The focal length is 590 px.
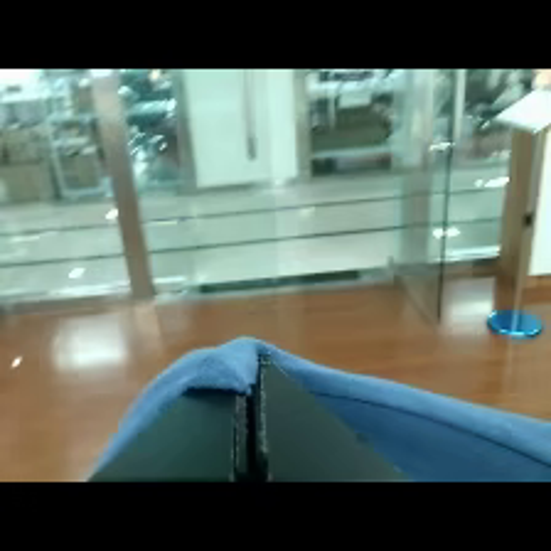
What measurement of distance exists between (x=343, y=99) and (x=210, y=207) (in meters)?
0.412

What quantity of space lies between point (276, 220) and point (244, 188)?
11.6cm

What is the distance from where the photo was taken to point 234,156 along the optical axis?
143.3 cm

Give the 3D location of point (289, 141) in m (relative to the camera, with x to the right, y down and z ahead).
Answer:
(0.077, -0.346, 1.424)

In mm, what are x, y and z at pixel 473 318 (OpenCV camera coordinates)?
(504, 78, 1374)

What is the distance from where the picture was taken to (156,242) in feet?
4.970

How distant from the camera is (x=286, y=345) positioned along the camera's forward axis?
1343 millimetres

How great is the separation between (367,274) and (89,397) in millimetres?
786

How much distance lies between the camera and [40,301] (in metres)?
1.578

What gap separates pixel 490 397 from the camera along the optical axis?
1.121 m

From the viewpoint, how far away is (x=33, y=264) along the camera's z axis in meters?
1.533

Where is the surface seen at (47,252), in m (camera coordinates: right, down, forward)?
(-0.536, -0.085, 1.518)

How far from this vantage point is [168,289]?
62.66 inches

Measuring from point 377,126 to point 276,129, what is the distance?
24.2 cm

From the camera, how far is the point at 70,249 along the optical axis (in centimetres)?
151.4

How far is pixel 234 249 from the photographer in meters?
1.534

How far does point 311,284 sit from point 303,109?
0.461m

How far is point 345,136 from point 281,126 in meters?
0.157
